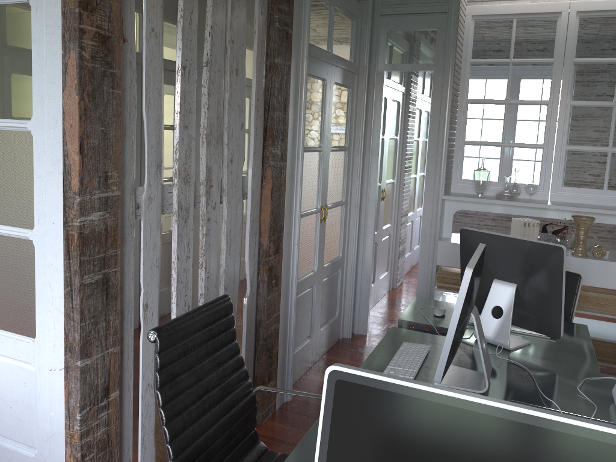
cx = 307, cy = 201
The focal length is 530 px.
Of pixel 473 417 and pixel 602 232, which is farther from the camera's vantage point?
pixel 602 232

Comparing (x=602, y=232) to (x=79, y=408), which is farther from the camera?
(x=602, y=232)

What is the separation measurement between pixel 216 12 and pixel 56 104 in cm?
76

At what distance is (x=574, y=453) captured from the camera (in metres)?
0.79

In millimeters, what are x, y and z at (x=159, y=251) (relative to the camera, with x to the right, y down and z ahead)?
(-574, 196, 2063)

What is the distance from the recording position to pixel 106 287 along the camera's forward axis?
175cm

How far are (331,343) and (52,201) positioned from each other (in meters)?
2.61

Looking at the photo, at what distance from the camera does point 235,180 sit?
2537 mm

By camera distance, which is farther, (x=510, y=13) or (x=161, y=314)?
(x=161, y=314)

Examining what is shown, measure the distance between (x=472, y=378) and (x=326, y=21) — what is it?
2369 millimetres

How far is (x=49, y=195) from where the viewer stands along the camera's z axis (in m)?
2.03

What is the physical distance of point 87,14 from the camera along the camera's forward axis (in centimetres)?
158

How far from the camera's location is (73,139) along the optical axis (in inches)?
63.0

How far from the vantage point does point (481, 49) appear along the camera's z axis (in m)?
4.16

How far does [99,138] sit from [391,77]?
149 inches

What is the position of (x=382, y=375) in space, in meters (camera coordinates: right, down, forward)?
(0.13, 0.30, 0.91)

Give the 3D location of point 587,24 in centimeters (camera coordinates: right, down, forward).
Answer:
(203, -128, 386)

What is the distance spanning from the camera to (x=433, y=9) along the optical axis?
3.91 m

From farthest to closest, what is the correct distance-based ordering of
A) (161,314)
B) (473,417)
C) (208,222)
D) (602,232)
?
(602,232)
(161,314)
(208,222)
(473,417)

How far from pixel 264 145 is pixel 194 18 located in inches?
32.5

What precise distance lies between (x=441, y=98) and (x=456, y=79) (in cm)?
25

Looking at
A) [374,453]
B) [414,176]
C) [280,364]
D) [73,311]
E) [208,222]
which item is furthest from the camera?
[414,176]

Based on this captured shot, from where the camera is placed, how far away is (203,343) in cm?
177
